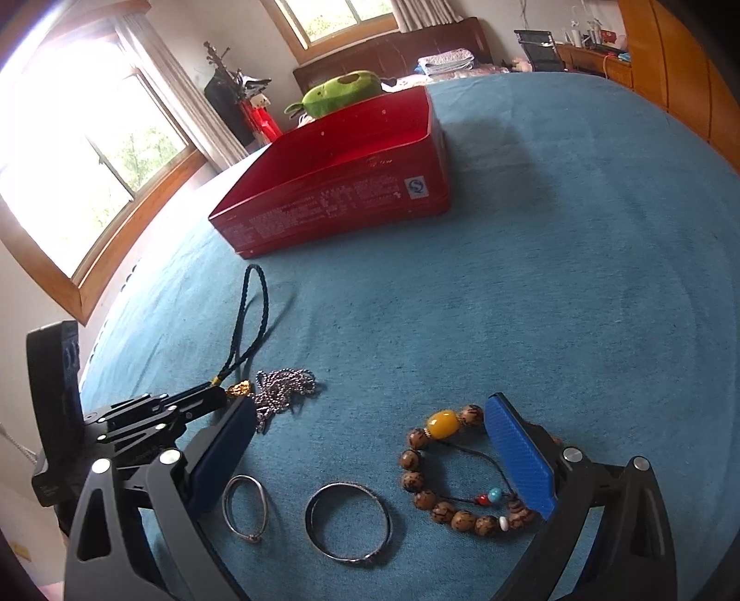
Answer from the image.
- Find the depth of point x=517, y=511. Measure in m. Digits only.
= 0.09
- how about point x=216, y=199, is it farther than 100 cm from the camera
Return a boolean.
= False
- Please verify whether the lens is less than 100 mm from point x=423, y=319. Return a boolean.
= False
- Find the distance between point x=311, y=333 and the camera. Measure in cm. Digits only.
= 20
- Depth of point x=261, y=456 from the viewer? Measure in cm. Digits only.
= 16
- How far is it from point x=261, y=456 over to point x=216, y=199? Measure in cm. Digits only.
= 63
